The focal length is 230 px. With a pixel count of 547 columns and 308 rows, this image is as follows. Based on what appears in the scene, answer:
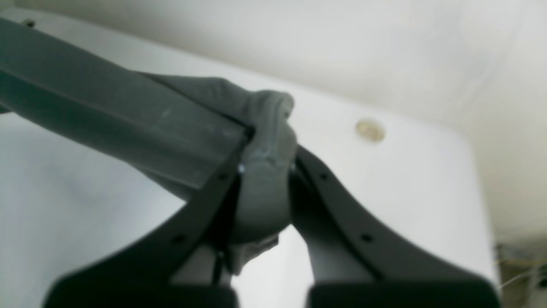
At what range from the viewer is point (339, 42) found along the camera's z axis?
515 mm

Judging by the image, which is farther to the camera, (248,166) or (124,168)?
(124,168)

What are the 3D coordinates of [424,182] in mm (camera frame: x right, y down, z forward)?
(325, 60, 506)

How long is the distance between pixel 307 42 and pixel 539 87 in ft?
1.601

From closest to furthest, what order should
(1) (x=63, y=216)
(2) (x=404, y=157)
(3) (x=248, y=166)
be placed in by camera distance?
(3) (x=248, y=166), (1) (x=63, y=216), (2) (x=404, y=157)

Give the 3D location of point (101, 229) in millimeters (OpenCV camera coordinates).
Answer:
(-275, 120, 372)

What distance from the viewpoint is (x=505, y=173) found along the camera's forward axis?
0.659 m

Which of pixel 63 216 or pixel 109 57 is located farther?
pixel 109 57

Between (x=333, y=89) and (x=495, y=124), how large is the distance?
0.395m

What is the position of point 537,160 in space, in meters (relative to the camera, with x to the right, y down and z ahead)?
(0.685, 0.015, 0.596)

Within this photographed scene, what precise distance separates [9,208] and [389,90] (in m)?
0.770

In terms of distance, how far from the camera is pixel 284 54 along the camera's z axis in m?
0.568

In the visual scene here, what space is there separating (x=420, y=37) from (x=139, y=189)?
24.07 inches

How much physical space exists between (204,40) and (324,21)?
1.002 feet

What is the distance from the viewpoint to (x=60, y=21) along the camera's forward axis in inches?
23.98

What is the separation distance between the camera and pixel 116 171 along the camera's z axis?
0.425 m

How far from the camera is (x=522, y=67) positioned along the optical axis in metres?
0.453

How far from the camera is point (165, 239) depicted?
57mm

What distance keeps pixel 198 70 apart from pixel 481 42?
1.995 ft

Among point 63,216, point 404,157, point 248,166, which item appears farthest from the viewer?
point 404,157

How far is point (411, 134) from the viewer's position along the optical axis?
1.889 feet

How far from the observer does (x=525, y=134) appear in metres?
0.554
